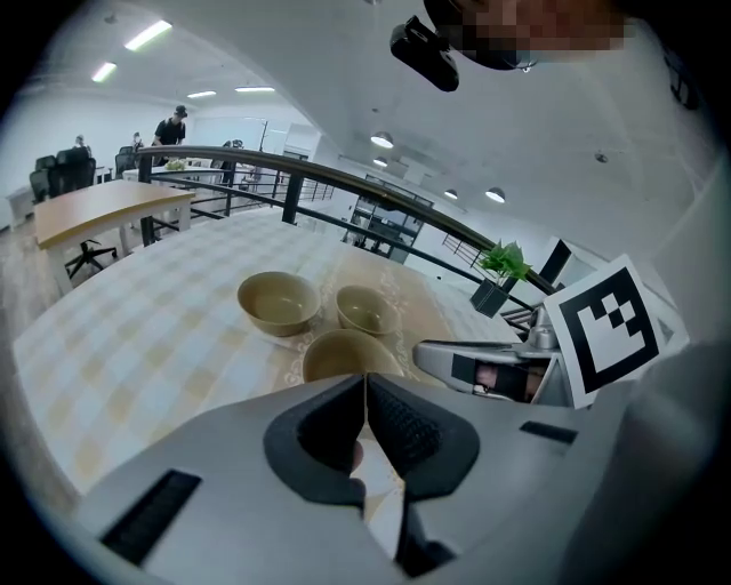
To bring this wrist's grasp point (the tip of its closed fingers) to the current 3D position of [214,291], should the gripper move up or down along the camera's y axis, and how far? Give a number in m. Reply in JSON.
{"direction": "up", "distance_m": 0.049}

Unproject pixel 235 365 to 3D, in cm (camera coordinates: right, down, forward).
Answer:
(-15.4, 9.0, 16.8)

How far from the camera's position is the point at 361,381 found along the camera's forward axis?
0.10 m

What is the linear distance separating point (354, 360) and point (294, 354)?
8.2 cm

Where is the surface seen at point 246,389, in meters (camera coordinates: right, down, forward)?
(-0.130, 0.110, 0.152)

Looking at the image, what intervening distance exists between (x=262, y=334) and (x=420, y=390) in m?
0.22

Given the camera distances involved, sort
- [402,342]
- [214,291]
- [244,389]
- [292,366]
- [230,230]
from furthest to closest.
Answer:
[230,230] → [402,342] → [214,291] → [292,366] → [244,389]

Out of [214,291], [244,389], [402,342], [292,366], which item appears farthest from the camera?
[402,342]

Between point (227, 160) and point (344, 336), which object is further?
point (227, 160)

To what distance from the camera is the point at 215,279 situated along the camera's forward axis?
259 millimetres

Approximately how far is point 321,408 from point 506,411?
76mm

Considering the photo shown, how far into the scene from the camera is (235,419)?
0.04 m

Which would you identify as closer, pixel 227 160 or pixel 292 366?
pixel 292 366

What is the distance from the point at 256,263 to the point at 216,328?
199 millimetres

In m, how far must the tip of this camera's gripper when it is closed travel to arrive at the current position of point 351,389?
0.03

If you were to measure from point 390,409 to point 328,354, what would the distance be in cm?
14.5

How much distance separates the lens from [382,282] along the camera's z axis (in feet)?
1.70

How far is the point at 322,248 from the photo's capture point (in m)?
0.56

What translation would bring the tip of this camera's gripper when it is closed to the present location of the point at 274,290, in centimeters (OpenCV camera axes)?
(-15.5, -5.1, 15.2)

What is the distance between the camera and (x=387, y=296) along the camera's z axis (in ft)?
1.51

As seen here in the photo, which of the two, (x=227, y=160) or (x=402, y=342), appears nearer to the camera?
(x=402, y=342)

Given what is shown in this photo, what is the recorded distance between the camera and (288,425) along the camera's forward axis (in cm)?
4.9

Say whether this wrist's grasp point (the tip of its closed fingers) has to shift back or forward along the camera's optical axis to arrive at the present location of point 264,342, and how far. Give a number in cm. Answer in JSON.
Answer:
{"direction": "forward", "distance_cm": 10.0}

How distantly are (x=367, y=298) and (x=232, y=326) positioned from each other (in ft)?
0.74

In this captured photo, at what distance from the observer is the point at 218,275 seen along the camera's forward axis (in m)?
0.27

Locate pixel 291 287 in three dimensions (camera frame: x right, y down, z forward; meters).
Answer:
(-0.120, -0.003, 0.270)

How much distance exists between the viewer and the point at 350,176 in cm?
69.4
